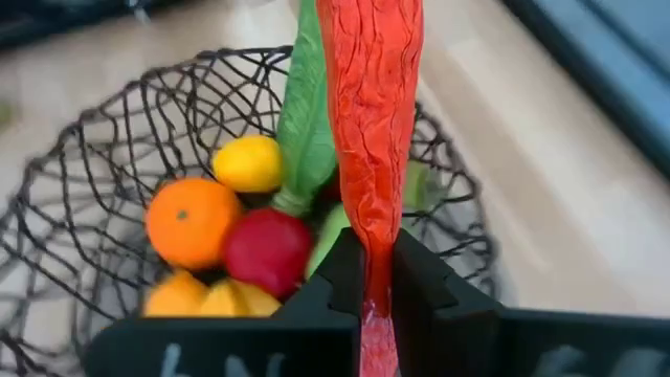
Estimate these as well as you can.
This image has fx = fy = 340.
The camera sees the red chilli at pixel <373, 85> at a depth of 89 millimetres.
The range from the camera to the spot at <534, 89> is 371 millimetres.
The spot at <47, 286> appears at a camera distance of 303 millimetres.
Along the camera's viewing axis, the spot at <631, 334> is 33 millimetres out.
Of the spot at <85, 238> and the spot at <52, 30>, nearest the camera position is the spot at <85, 238>.
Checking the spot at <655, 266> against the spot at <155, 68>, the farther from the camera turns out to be the spot at <155, 68>.
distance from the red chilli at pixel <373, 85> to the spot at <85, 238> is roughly 341 millimetres
